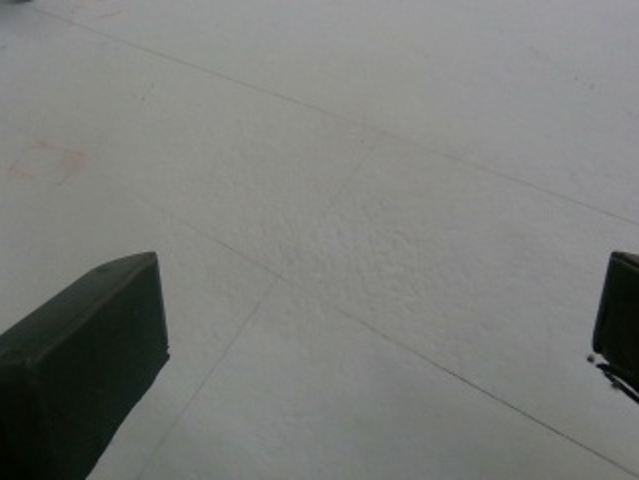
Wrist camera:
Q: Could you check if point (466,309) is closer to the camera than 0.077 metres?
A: No
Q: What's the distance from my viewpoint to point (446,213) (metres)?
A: Roughly 0.195 metres
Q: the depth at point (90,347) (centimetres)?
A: Roughly 6.7 centimetres
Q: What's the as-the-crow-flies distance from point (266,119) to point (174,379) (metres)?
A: Roughly 0.144 metres
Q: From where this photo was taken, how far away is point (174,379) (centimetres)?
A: Roughly 18.4 centimetres
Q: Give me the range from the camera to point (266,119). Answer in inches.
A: Roughly 9.7 inches
